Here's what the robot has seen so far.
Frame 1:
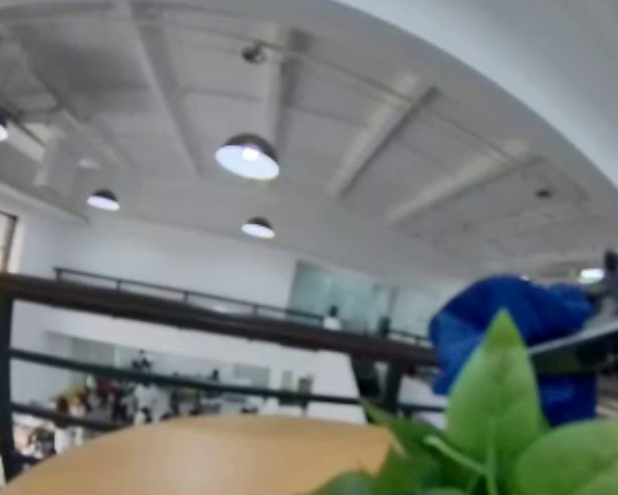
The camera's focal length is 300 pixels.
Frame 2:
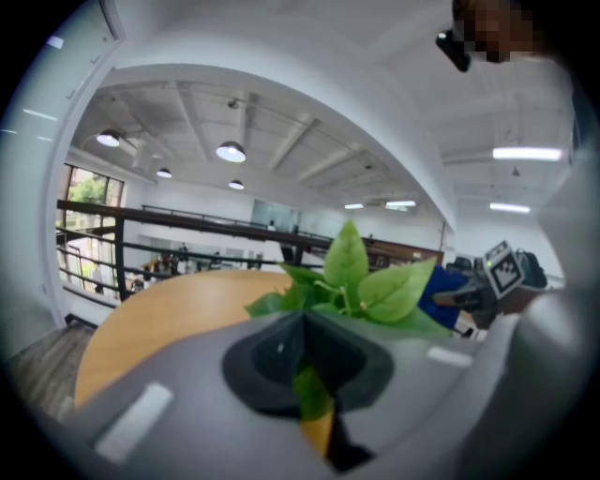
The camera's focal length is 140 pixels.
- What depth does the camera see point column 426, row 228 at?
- 4.59 meters
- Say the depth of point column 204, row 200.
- 5.17 meters
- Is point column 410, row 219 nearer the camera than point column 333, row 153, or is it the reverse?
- Point column 333, row 153
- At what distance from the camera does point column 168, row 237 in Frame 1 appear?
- 6.30 meters
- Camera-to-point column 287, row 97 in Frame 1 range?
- 4.14 meters
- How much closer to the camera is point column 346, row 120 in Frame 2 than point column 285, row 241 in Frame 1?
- 5.63 meters
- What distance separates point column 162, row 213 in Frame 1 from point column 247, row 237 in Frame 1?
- 1.77 meters
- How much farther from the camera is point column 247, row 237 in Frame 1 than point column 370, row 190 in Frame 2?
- 1.07 meters
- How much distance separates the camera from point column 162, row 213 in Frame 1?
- 6.34 meters
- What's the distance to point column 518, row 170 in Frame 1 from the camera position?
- 3.55 meters
